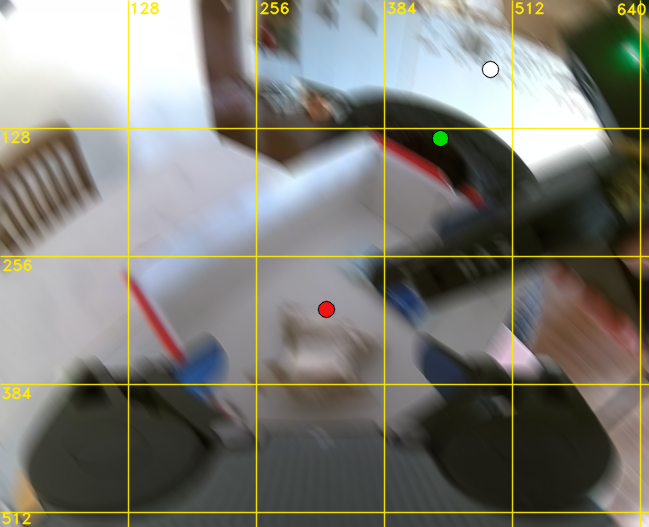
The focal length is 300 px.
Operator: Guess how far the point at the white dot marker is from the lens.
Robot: 116 cm
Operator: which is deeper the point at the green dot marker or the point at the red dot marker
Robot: the point at the green dot marker
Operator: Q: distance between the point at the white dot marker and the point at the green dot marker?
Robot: 125 cm
